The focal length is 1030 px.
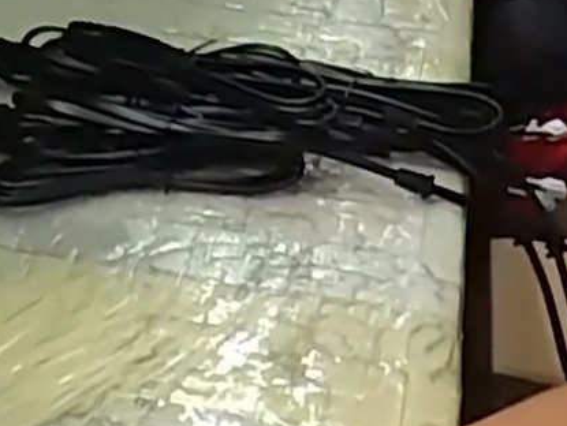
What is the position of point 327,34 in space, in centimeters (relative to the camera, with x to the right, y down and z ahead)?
(3.4, -13.9, 79.4)

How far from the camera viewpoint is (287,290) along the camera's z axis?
0.54 m

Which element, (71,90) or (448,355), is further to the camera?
(71,90)

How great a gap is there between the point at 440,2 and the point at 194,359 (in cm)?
46.2

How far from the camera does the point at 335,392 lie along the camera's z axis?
1.594 ft

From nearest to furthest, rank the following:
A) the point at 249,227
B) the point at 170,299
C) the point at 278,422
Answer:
the point at 278,422, the point at 170,299, the point at 249,227

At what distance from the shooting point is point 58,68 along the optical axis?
0.65 meters

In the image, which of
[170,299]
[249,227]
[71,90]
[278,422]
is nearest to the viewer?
[278,422]

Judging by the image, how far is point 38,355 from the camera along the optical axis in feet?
1.56

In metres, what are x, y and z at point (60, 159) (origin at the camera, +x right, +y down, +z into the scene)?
(-0.130, -0.032, 0.599)

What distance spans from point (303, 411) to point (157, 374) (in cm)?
7.0

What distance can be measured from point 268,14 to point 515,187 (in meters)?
0.26

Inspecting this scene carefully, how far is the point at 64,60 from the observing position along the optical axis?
650mm

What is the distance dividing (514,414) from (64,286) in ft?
0.78

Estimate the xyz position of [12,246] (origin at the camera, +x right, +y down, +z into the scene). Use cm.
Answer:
(-14.5, 1.8, 55.4)

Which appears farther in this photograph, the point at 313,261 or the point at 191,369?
the point at 313,261

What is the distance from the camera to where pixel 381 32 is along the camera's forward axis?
2.632ft

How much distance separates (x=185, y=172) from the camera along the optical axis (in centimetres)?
61.4

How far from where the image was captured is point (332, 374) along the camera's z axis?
0.49 metres

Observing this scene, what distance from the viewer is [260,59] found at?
0.63 metres

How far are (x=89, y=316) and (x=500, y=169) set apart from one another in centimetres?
28.9

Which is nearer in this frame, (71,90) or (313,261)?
(313,261)
